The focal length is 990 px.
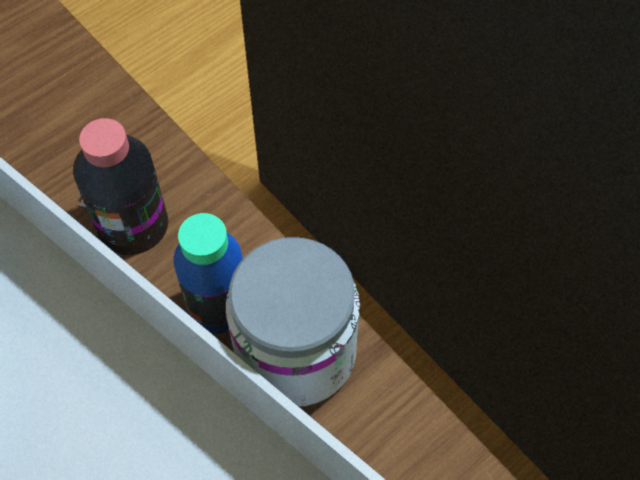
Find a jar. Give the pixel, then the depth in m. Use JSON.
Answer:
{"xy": [295, 317], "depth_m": 0.601}

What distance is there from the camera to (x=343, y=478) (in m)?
0.624

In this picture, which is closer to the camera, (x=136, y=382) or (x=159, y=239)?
(x=136, y=382)

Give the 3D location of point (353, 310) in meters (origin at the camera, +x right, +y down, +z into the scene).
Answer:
(0.021, 0.044, 0.621)

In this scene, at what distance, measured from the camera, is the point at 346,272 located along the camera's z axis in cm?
61.6

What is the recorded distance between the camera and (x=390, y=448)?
0.663m

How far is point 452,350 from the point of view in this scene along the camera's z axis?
4.319 ft

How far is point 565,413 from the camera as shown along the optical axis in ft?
3.767

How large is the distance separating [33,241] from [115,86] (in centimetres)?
15.3

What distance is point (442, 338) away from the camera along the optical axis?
1.319m

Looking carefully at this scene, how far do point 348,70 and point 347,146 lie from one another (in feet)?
0.469

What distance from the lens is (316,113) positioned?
1.203 meters

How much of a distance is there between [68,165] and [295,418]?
301mm

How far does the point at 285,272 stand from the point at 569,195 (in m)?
0.351

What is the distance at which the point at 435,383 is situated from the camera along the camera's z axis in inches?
54.43

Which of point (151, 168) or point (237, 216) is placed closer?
point (151, 168)

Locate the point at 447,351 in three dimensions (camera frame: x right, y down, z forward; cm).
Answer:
(17.2, 15.1, 133.4)

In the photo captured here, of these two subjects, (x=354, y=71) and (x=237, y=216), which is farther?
(x=354, y=71)
